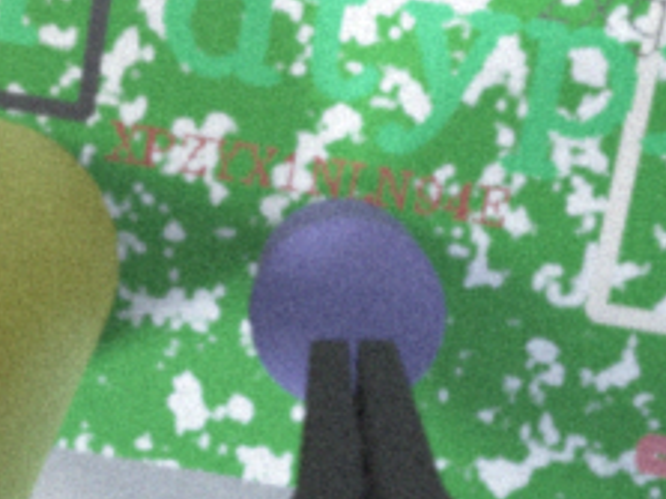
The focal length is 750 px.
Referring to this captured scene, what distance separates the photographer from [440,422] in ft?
0.519

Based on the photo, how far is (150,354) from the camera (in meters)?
0.153

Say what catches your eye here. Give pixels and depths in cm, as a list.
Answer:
- cylinder (341, 291): 12.7 cm

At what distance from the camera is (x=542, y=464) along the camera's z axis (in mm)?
161

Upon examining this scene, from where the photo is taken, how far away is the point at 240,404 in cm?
15.6

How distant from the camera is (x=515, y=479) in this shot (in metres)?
0.162
